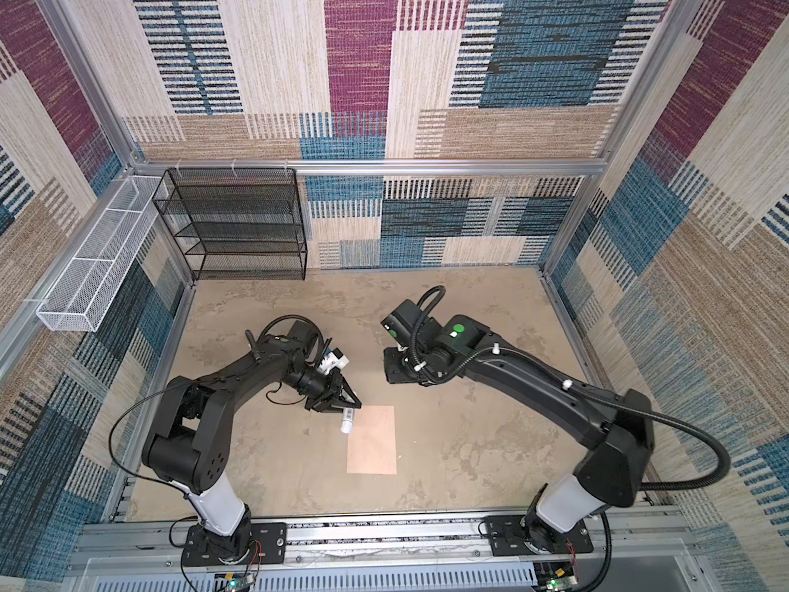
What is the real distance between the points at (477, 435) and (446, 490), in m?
0.14
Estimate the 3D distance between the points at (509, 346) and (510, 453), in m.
0.46
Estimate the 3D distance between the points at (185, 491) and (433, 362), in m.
0.39
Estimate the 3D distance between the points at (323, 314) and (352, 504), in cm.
52.3
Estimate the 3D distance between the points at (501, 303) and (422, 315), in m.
0.64
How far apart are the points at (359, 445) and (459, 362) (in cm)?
43.7
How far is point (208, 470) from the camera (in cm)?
47.9
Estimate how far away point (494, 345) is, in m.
0.52
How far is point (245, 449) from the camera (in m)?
0.88
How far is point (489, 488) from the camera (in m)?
0.82
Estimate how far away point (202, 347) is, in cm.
105.2
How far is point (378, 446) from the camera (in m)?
0.87
